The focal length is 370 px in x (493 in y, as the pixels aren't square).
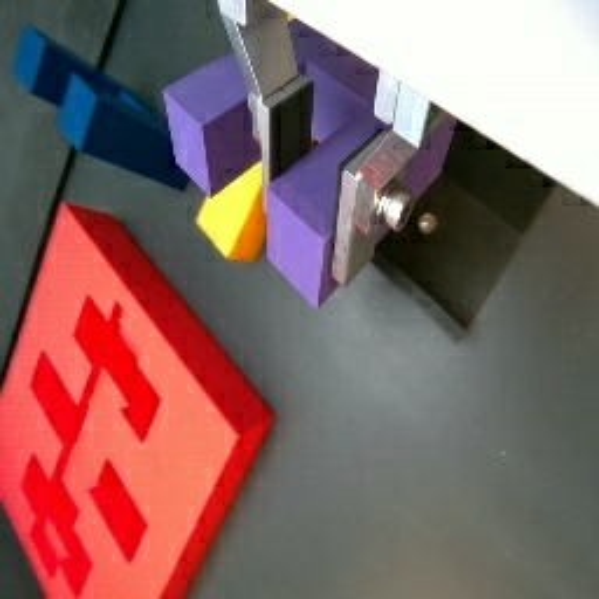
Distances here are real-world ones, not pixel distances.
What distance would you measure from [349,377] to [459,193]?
0.387ft

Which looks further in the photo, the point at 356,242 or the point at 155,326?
the point at 155,326

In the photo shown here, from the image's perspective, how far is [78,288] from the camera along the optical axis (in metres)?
0.31

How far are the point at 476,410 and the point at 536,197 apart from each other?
0.334 ft

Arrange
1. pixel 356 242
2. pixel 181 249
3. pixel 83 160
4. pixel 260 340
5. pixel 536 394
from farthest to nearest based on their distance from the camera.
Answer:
pixel 83 160 > pixel 181 249 > pixel 260 340 > pixel 536 394 > pixel 356 242

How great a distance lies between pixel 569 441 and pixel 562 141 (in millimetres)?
202

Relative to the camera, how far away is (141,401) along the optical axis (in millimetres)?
315

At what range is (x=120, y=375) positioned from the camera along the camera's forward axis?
311 millimetres

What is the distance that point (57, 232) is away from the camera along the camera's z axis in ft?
1.07

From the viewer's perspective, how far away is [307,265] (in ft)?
0.48

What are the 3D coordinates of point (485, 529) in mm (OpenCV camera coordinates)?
(121, 107, 227)

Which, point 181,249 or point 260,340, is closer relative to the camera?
point 260,340

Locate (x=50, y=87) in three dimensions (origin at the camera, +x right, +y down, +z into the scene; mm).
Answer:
(-185, -123, 277)

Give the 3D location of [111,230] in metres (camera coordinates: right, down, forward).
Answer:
(-0.171, -0.051, 0.343)

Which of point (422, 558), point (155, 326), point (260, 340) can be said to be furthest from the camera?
point (260, 340)

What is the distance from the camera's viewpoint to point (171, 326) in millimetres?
289

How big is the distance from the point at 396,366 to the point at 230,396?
0.393 feet

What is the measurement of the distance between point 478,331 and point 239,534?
0.22m

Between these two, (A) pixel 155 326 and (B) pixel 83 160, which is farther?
(B) pixel 83 160

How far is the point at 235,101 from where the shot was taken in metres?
0.17

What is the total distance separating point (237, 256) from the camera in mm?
276

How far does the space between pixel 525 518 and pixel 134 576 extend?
0.28 meters

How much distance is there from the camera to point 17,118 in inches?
14.59
